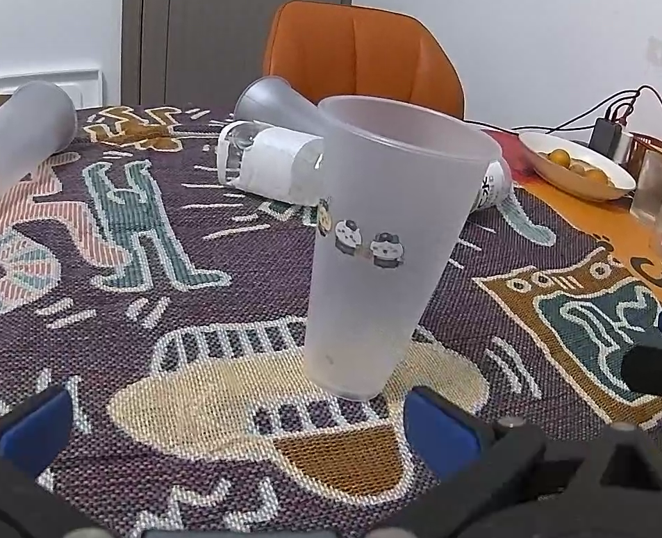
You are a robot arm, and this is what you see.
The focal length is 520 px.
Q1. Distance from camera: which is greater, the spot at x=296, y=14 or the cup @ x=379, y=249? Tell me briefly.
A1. The spot at x=296, y=14, it's more distant.

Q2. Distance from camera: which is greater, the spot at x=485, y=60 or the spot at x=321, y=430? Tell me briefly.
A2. The spot at x=485, y=60, it's more distant.

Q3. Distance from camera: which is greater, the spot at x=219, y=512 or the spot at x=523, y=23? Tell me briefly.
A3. The spot at x=523, y=23, it's more distant.

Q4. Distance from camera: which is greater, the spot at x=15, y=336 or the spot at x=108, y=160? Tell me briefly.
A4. The spot at x=108, y=160, it's more distant.

